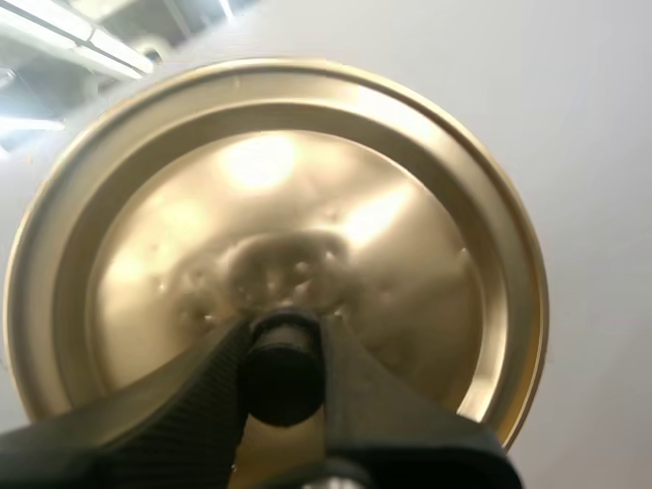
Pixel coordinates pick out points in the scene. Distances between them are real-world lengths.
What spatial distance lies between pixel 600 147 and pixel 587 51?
0.089m

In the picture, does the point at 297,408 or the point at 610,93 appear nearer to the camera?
the point at 297,408

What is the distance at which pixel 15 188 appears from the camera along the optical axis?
331 millimetres

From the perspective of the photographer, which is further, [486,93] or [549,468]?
[549,468]

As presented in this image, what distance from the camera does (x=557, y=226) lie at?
1.302ft

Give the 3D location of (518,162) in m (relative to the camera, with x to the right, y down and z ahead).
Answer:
(0.175, -0.077, 0.374)

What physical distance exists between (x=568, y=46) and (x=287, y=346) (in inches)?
15.34

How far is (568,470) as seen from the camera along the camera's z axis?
0.494 metres

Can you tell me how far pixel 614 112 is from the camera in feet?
1.223

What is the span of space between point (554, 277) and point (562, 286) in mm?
16

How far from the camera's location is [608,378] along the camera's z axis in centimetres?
46.1

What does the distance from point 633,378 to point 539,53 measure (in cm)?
39.0

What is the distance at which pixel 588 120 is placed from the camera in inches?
14.64

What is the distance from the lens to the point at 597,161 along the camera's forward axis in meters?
0.384

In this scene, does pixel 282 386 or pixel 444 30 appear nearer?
pixel 282 386

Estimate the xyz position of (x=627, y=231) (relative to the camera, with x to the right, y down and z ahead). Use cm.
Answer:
(30.6, -1.2, 40.9)

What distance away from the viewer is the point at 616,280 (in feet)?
1.389

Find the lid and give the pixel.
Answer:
[306, 205]
